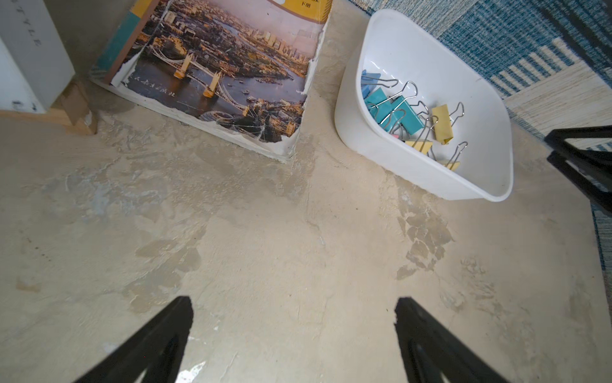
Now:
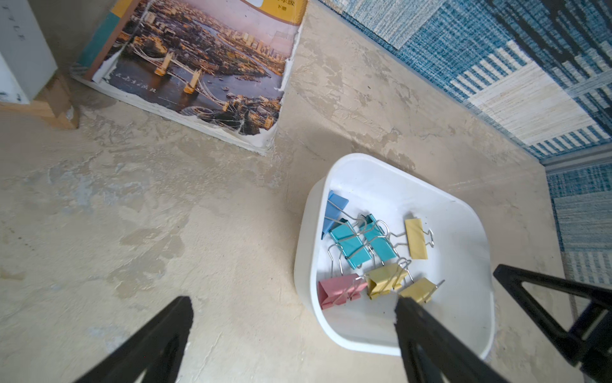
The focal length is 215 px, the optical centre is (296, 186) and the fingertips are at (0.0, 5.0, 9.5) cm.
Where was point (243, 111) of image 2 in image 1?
[264, 116]
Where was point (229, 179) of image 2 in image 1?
[248, 188]
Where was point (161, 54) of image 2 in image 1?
[181, 55]
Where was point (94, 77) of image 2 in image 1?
[112, 81]
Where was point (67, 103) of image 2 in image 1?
[85, 108]
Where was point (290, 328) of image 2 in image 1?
[308, 349]
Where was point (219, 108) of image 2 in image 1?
[239, 113]
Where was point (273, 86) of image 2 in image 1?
[295, 89]
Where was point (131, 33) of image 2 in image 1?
[151, 33]
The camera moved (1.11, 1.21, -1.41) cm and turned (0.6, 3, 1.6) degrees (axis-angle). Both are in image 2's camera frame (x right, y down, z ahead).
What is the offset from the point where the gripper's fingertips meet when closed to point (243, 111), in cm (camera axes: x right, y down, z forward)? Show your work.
Match in image 1: (264, 116)
Lens distortion: small
Corrected for the turn = (264, 116) rotated by (-0.6, -3, -1.6) degrees = (251, 119)
Parallax in x = 251 - 243 = 8 px, too small to triangulate
Depth ~ 22.5 cm
Right of the camera ~ -5.5 cm
Down from the camera ~ -7.3 cm
From the fingertips = (right, down, depth) - fingertips = (-5.5, -7.3, 22.5) - (0.0, 5.0, 9.5) = (-5.5, -12.3, 13.0) cm
Between the fingers? no
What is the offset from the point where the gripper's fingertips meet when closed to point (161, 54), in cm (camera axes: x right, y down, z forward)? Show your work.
Match in image 1: (181, 55)
Lens distortion: small
Corrected for the turn = (181, 55) rotated by (-0.6, -3, -1.6) degrees = (163, 58)
Parallax in y = 58 - 54 = 4 px, too small to triangulate
Depth ~ 20.7 cm
Right of the camera ~ -12.9 cm
Down from the camera ~ -11.9 cm
From the fingertips = (right, down, depth) - fingertips = (-12.9, -11.9, 20.7) - (0.0, 5.0, 9.5) = (-12.9, -16.9, 11.2) cm
Between the fingers? no
